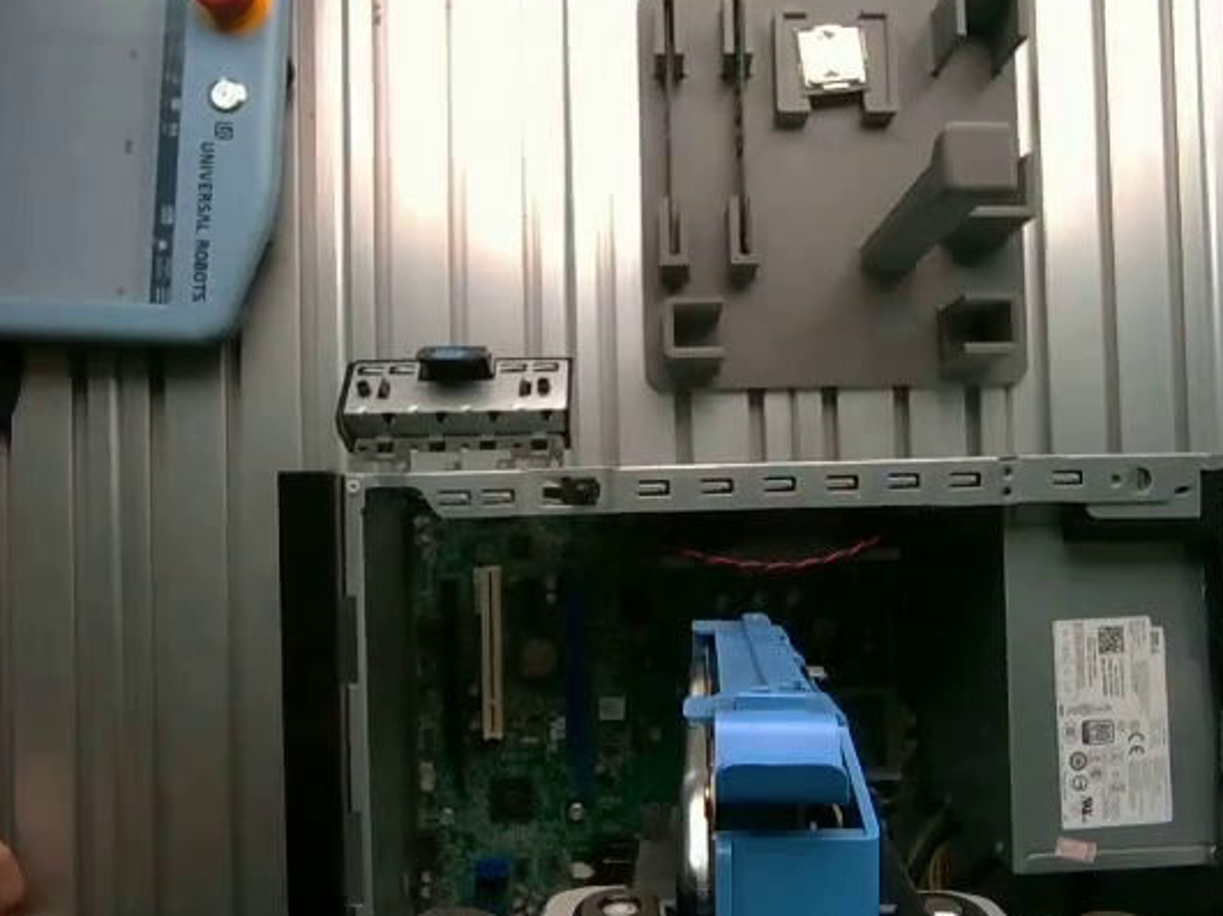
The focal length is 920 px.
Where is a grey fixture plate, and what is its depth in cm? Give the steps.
Location: (834, 167)
Edges: (642, 191), (1036, 177)
Size in the image = √((1036 - 642)² + (191 - 177)²) = 394 px
Physical size ≈ 20.4 cm
Depth = focal length · physical size / size in the image = 920 · 20.4 / 394 = 47.6 cm
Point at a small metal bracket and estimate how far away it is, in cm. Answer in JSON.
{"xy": [453, 398], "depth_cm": 35.5}
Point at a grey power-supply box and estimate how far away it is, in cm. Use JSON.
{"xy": [1111, 700], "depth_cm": 33.8}
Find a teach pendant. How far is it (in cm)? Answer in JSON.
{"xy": [95, 123], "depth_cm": 45.3}
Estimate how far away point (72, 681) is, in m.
0.47
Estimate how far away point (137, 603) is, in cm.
47.6
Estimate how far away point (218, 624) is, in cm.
47.8
